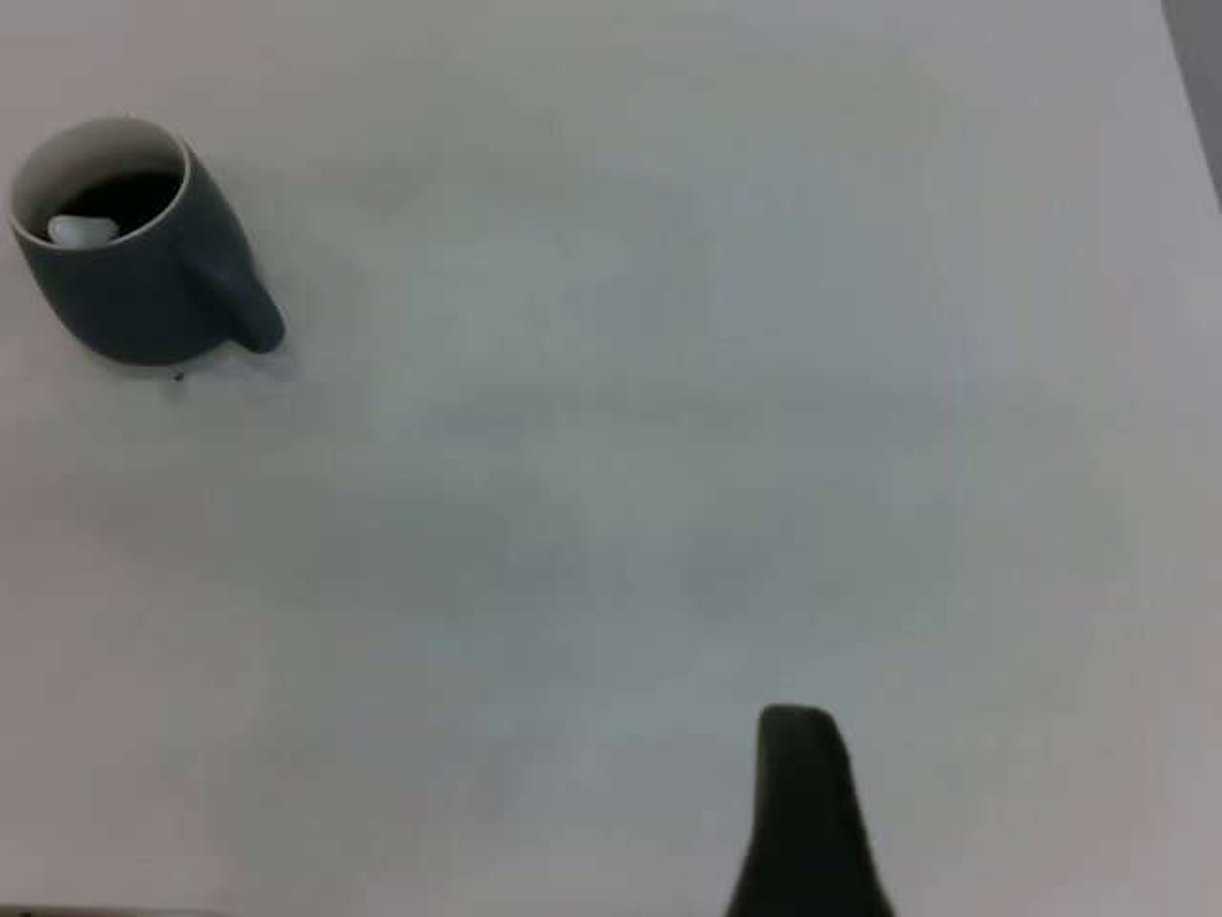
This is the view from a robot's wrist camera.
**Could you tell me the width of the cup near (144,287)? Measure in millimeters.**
Roughly 91 millimeters.

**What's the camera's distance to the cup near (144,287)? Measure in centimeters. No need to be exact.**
Roughly 51 centimeters.

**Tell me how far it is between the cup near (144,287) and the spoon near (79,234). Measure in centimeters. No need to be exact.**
Roughly 4 centimeters.

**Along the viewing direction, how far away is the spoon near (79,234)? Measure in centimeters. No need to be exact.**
Roughly 51 centimeters.

